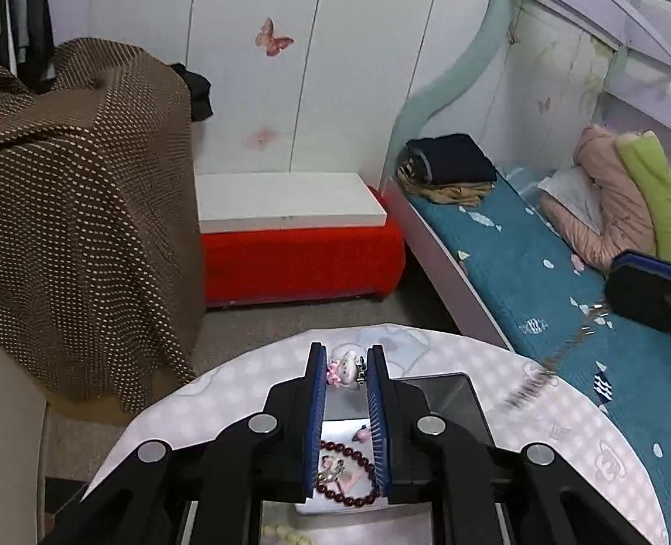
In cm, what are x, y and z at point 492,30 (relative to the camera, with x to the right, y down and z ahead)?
(59.1, -92.0, 104.5)

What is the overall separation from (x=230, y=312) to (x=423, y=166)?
2.748 feet

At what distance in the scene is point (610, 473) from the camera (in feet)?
0.826

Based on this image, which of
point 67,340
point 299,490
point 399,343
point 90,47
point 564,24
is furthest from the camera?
point 564,24

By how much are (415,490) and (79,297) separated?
2.014ft

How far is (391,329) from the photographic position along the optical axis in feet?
1.239

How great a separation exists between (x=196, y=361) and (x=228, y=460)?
1.122 metres

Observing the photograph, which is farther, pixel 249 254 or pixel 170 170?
pixel 249 254

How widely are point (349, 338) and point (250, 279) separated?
0.818m

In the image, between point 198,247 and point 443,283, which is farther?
point 443,283

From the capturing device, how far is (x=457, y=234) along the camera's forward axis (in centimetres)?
107.7

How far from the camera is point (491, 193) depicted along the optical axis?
4.390 ft

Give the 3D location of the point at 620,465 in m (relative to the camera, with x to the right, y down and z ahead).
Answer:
(0.308, 0.214, 0.257)

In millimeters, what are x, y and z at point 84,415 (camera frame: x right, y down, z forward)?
(-713, 406, 779)

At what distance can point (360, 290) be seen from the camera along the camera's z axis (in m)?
1.315

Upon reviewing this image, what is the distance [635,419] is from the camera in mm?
603

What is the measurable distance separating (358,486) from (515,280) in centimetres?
87.3

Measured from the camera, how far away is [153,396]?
0.673 meters

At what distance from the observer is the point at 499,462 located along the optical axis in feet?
0.226

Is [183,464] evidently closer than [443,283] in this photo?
Yes

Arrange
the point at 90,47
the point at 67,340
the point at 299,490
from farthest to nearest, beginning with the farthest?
1. the point at 90,47
2. the point at 67,340
3. the point at 299,490

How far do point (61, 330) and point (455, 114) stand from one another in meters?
1.456

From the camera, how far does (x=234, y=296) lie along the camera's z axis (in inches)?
45.30
